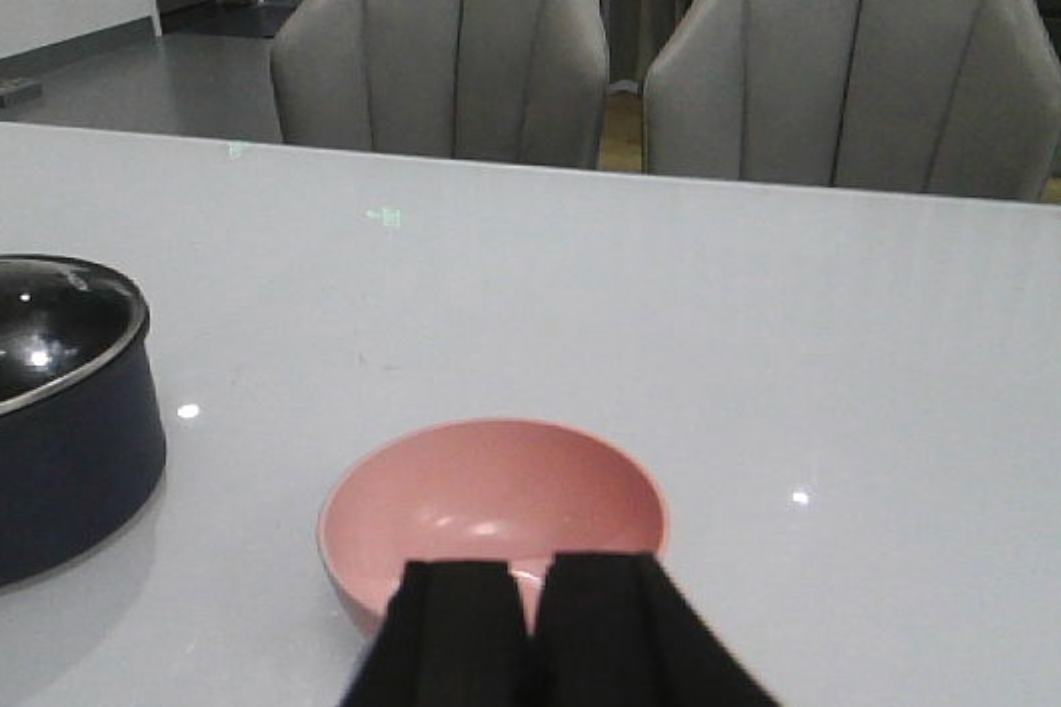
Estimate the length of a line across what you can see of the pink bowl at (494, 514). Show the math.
Real size ≈ 13.6 cm
Edges: (316, 531), (665, 513)
Size in the image = √((665 − 316)² + (531 − 513)²) = 349 px
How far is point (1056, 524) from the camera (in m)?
0.465
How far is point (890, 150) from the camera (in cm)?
124.5
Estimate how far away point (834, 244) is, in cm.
76.0
